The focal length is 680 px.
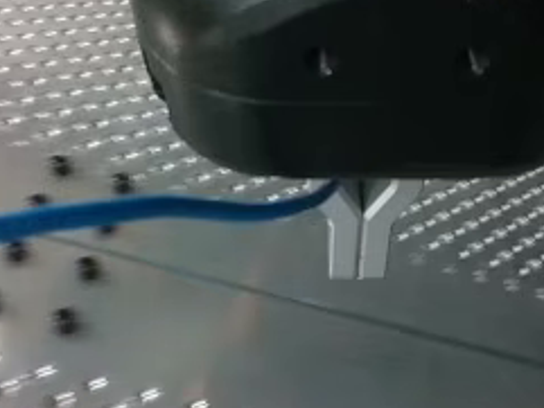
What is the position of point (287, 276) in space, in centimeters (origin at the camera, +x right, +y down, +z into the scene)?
(0.8, 3.6, 34.0)

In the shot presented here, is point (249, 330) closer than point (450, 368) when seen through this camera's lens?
Yes

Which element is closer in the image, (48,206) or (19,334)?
(19,334)

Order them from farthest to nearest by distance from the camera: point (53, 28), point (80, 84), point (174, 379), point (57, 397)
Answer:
1. point (53, 28)
2. point (80, 84)
3. point (174, 379)
4. point (57, 397)

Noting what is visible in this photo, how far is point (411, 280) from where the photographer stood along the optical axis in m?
0.37

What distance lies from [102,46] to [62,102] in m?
0.07

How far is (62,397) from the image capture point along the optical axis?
25.6 cm

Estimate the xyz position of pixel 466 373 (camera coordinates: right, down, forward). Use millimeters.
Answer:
(95, 83, 328)

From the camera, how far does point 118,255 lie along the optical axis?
0.32 m

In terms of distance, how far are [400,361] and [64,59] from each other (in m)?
0.26

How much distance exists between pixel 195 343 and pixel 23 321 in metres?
0.07

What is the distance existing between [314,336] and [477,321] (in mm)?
99

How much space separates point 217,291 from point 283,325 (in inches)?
1.34

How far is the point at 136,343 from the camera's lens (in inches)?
11.17

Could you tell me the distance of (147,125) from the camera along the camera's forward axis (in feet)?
1.29

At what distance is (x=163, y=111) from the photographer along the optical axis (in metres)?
0.41

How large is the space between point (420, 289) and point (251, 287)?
0.10 m

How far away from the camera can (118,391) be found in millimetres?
265

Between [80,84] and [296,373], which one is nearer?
[296,373]

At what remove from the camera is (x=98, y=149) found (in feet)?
1.20

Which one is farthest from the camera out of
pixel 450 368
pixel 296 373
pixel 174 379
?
pixel 450 368

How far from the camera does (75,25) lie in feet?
1.46

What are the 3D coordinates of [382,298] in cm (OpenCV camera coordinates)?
(5.7, 4.9, 34.9)
